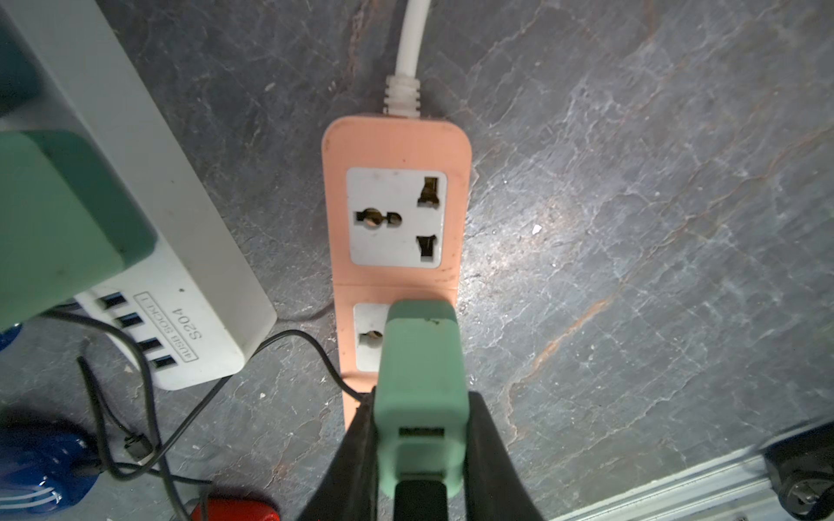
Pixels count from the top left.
The orange power strip at (396,144) within 20 cm of the fingers' ends?
=> yes
What's the horizontal offset of the white USB power strip at (190,288) from the tool tip in this view?
=> 8.7 cm left
You're looking through the wrist camera. How would you move to aim straight at the green USB adapter at (422,361)?
=> 0.0 cm right, 2.0 cm up
How far is the white USB power strip at (190,288) beyond where the jaws currently end, along the gripper axis?
=> 3.0 cm
From this vantage point, how far off is the green USB adapter at (422,361)?
=> 8.9 cm
